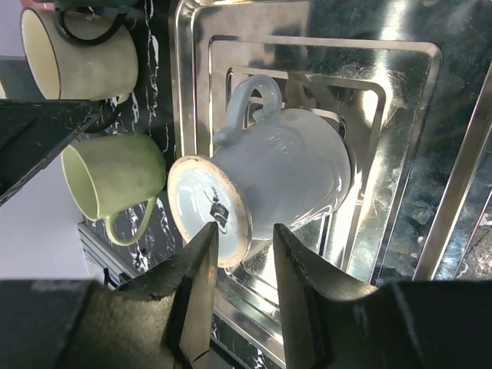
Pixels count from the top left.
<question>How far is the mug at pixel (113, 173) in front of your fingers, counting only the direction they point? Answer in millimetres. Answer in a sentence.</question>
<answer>The gripper's remaining advance to be level with the mug at pixel (113, 173) is 129 millimetres.</answer>
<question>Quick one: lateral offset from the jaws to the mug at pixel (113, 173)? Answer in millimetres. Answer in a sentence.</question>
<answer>In the left-right direction, the mug at pixel (113, 173) is displaced from the claw by 137 millimetres to the left.</answer>
